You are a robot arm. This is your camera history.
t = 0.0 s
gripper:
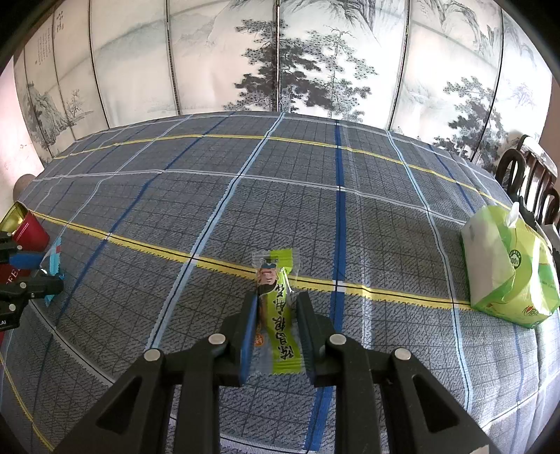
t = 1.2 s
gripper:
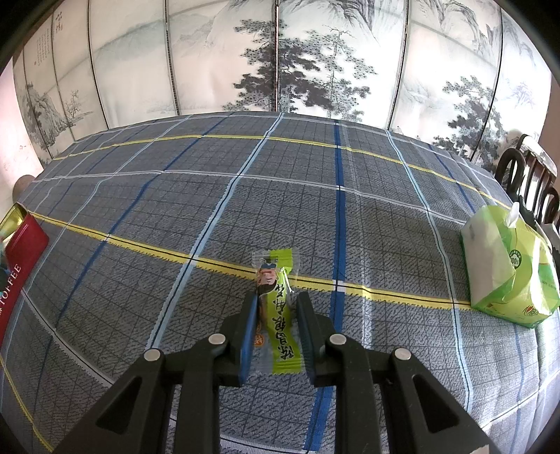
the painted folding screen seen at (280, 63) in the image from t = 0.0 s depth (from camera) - 23.4 in.
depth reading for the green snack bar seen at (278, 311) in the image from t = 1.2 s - 4.3 in.
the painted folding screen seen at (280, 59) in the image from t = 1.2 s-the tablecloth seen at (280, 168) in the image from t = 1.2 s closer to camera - The tablecloth.
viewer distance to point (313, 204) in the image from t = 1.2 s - 7.4 in.
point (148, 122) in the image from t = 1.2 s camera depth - 15.9 in.
